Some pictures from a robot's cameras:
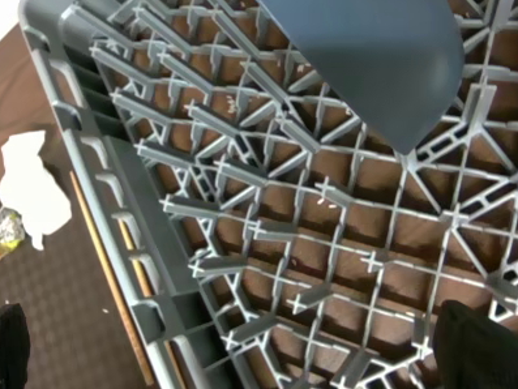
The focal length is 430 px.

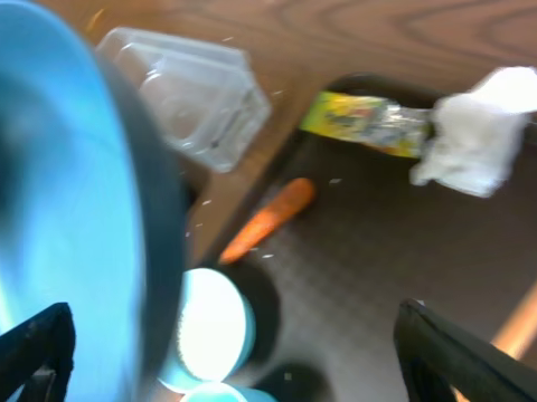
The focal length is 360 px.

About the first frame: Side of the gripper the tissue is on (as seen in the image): left
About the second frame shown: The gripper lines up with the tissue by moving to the right.
